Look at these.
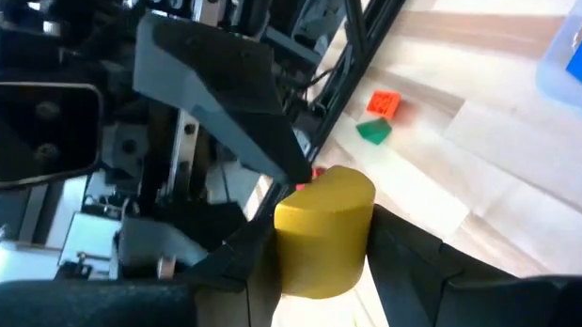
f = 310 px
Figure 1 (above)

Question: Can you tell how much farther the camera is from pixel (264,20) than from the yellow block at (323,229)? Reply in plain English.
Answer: It's 78 mm deeper.

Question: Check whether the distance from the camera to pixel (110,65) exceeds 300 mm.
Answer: No.

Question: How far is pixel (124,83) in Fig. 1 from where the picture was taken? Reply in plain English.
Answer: Approximately 139 mm.

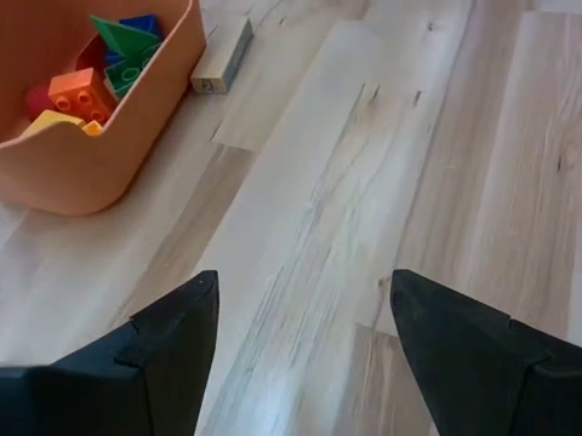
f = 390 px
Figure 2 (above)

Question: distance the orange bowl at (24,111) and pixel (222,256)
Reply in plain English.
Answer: About 210 mm, straight-line.

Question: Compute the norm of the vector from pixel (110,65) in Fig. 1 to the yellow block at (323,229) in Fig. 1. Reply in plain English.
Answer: Approximately 124 mm.

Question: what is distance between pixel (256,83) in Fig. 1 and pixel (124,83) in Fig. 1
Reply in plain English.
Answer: It comes to 61 mm.

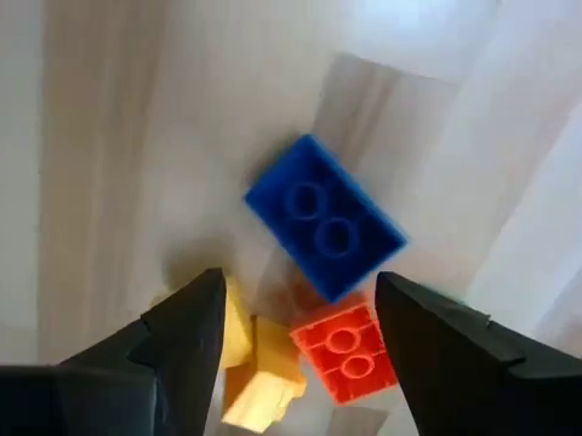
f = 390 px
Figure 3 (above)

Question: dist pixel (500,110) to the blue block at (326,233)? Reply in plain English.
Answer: Approximately 75 mm.

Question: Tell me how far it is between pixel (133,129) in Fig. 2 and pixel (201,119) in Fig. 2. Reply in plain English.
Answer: Best guess: 57 mm.

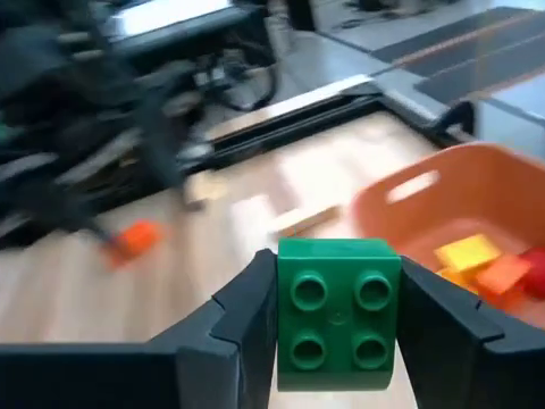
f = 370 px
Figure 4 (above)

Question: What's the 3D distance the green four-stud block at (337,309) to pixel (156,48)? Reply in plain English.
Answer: Around 747 mm, point to point.

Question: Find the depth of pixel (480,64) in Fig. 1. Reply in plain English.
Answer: Pixel (480,64) in Fig. 1 sits about 314 mm away.

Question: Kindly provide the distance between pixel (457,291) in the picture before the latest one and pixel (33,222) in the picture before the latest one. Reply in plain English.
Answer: It's about 174 mm.

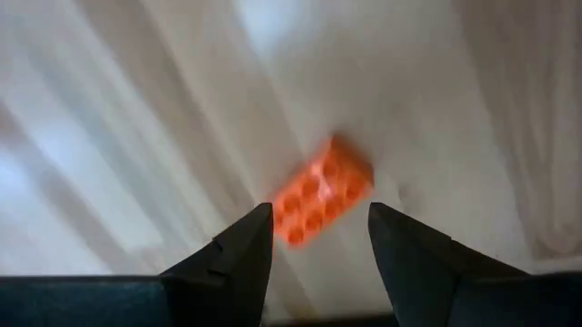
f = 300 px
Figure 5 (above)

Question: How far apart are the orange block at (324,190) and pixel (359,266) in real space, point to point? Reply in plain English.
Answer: It comes to 81 mm.

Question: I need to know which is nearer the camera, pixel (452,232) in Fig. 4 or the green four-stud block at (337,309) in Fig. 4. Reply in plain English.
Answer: I'd say the green four-stud block at (337,309) in Fig. 4.

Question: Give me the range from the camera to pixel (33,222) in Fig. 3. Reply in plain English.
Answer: I'd estimate 142 mm.

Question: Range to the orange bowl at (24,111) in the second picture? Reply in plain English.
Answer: Estimated at 288 mm.

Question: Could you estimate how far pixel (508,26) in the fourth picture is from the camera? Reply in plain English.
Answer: Roughly 2882 mm.

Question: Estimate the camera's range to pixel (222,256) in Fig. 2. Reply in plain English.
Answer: 214 mm, roughly.

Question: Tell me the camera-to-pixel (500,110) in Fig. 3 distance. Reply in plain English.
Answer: That's 140 mm.

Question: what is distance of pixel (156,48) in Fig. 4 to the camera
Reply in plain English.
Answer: 723 mm from the camera.

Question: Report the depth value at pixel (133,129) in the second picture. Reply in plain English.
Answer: Around 231 mm.

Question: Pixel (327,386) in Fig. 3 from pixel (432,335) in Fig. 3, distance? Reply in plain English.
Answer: ~97 mm

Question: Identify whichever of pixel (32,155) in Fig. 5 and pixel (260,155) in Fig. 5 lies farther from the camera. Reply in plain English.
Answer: I'd go with pixel (32,155) in Fig. 5.

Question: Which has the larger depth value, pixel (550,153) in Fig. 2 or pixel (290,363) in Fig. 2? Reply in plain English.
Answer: It's pixel (550,153) in Fig. 2.

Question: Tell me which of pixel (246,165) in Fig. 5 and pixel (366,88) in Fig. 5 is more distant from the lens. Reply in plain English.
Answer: Pixel (246,165) in Fig. 5 is deeper.

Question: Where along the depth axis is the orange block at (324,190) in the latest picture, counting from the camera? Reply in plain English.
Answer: Looks like 164 mm.

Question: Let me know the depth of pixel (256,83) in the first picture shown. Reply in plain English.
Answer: It's roughly 134 mm from the lens.

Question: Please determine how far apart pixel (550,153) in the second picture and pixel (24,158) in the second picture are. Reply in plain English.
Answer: Estimated: 272 mm.

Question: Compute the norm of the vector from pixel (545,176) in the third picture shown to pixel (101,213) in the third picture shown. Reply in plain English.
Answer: approx 167 mm

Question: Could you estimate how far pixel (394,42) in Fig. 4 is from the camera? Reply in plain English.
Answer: Around 3315 mm.

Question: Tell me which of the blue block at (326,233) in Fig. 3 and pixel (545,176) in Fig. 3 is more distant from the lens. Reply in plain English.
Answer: It's pixel (545,176) in Fig. 3.

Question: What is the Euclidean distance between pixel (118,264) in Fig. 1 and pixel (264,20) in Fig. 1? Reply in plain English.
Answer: Somewhere around 146 mm.

